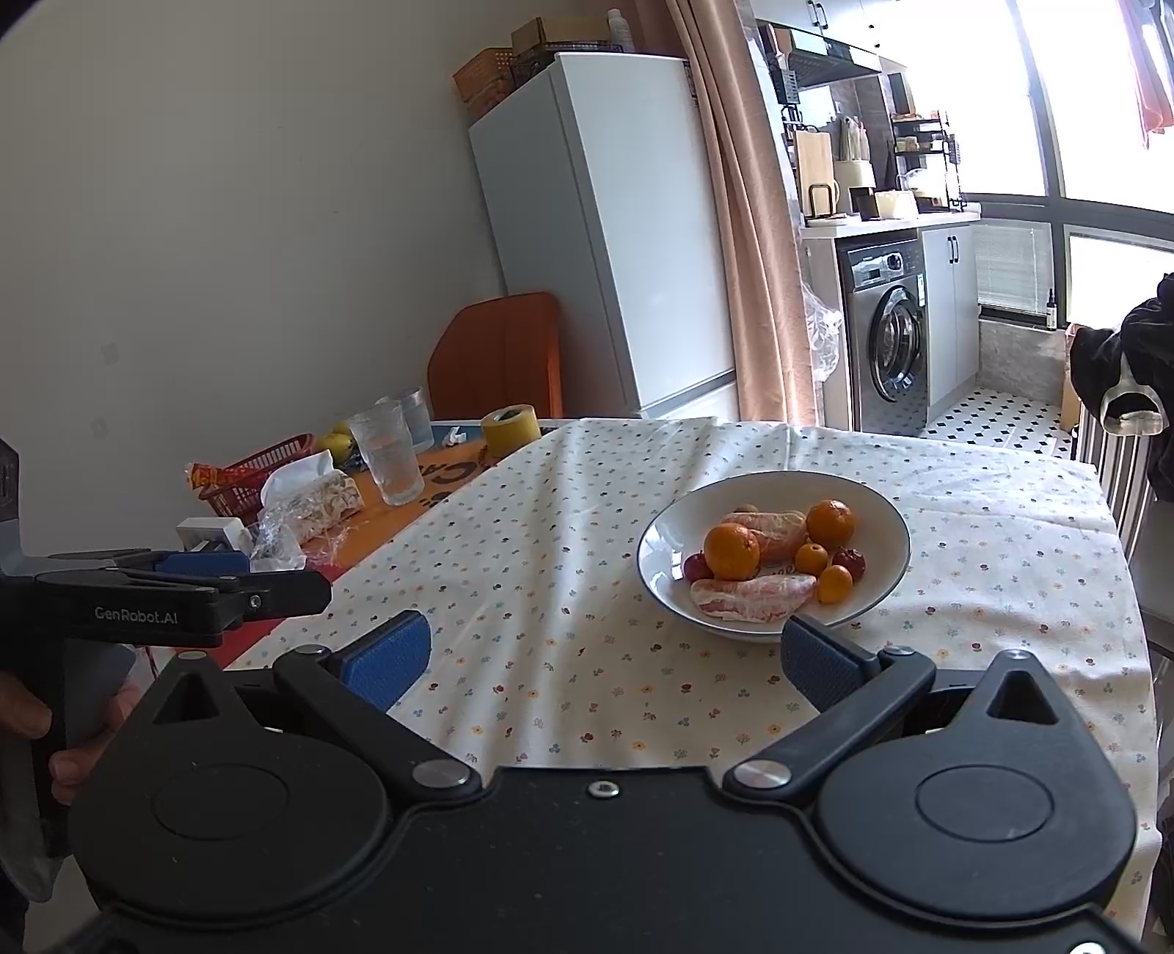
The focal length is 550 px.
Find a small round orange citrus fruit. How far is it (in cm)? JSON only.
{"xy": [731, 548], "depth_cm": 38.5}
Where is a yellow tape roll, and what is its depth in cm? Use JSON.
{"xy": [507, 428], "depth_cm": 75.0}
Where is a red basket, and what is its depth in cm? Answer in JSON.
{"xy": [238, 498], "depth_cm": 72.0}
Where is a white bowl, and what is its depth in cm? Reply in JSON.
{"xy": [674, 534], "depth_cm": 44.8}
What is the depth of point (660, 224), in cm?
115.8
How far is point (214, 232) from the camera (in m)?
1.041
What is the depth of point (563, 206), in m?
1.150
